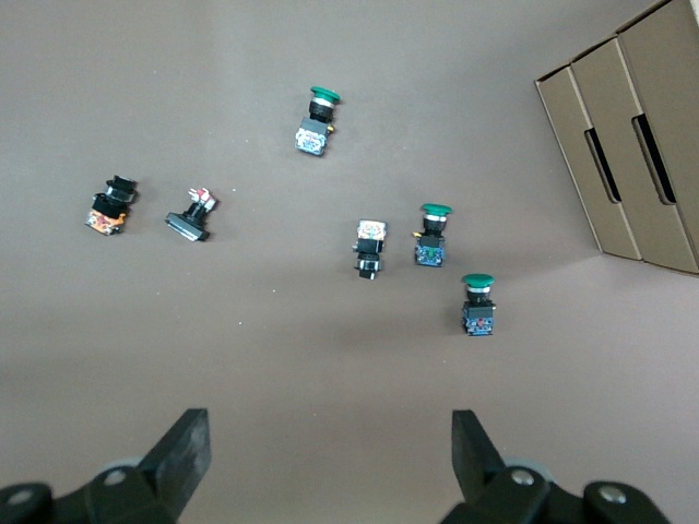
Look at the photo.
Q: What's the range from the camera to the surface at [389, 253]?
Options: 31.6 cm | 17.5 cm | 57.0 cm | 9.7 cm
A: 57.0 cm
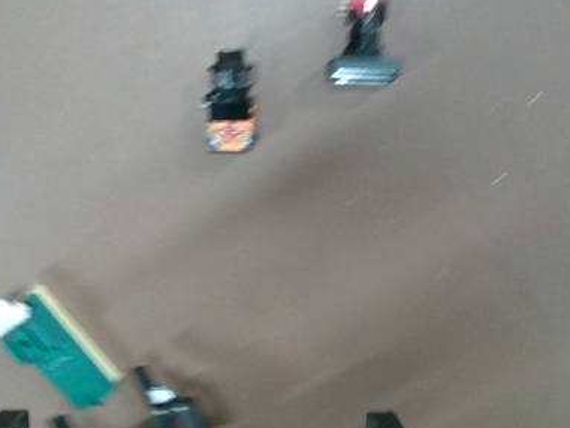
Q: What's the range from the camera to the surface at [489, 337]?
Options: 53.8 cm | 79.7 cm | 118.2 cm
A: 53.8 cm
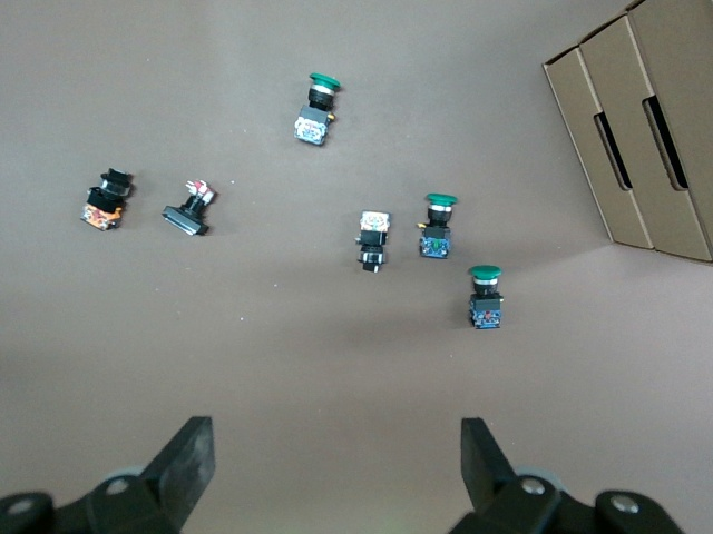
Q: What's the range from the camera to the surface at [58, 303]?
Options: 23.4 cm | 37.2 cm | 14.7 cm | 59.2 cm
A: 59.2 cm
